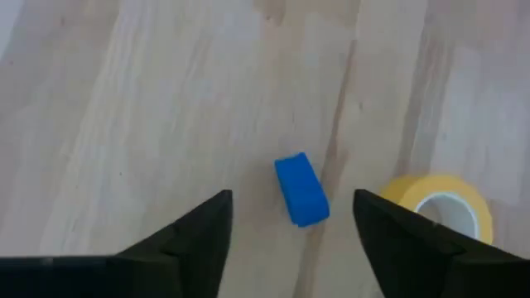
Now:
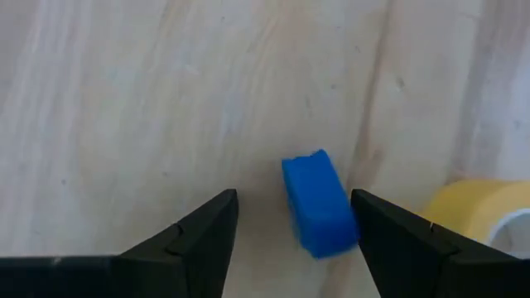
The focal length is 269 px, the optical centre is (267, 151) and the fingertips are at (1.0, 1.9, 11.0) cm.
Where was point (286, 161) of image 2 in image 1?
[277, 161]
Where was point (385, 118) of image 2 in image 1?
[349, 131]
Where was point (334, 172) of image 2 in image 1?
[311, 168]
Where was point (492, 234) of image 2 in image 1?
[418, 206]
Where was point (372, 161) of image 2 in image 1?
[340, 159]
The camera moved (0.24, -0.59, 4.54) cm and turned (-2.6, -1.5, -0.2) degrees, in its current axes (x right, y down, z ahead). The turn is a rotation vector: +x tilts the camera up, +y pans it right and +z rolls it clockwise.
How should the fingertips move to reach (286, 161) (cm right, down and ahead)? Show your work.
Match in image 1: (277, 161)
Lens distortion: small, but the parallax is too slight for a reliable depth
Estimated depth ≈ 10.4 cm
Right of the camera = (x - centre x) × depth / focal length = (286 - 267) × 10.4 / 269 = 0.7 cm
Down from the camera = (y - centre y) × depth / focal length = (161 - 151) × 10.4 / 269 = 0.4 cm
From the fingertips = (right, down, depth) - fingertips = (0.7, 0.4, 10.4) - (1.0, 1.9, 11.0) = (-0.3, -1.5, -0.6) cm
Is that point where the fingertips would close? maybe
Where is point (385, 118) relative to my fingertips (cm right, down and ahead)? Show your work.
Match in image 1: (349, 131)
Lens distortion: small
With the camera's turn undone = (349, 131) rotated by (2.6, 1.5, 0.2) degrees = (357, 119)
Parallax in x = 357 - 385 = -28 px
Pixels from centre = 357 - 267 = 90 px
Depth = (focal length × move right - pixels from centre × move ahead) / parallax = (269 × 0.24 - 90 × 4.54) / (-28) = (64.56 - 408.6) / (-28) = -344.04 / (-28) = 12.3 cm
Right of the camera = (x - centre x) × depth / focal length = (385 - 267) × 12.3 / 269 = 5.4 cm
Down from the camera = (y - centre y) × depth / focal length = (118 - 151) × 12.3 / 269 = -1.5 cm
From the fingertips = (right, down, depth) - fingertips = (5.4, -1.5, 12.3) - (1.0, 1.9, 11.0) = (4.4, -3.4, 1.3) cm
Is that point where the fingertips would close? no
